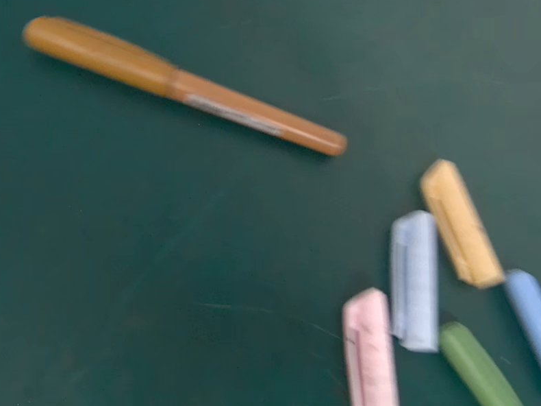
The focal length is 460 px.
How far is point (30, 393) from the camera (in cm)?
15.9
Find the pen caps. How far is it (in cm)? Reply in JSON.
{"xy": [413, 280], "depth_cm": 20.2}
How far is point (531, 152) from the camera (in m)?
0.26
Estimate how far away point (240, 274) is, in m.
0.19
